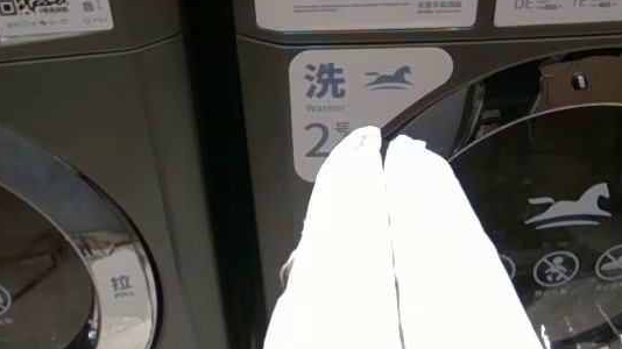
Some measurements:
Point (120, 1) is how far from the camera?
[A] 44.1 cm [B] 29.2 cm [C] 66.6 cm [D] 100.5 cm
[C] 66.6 cm
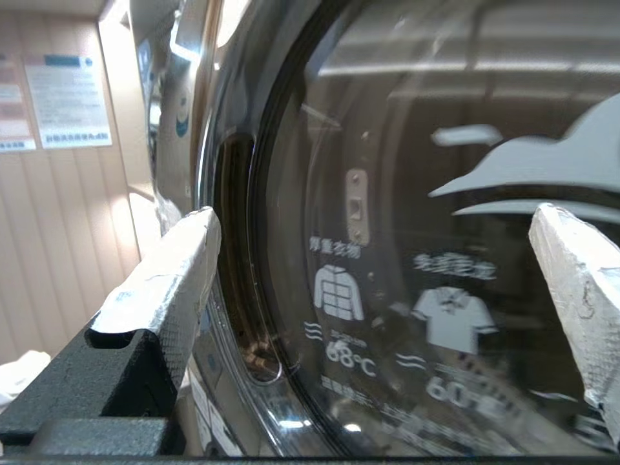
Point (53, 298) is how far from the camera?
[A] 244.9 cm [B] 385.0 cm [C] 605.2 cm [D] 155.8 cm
[D] 155.8 cm
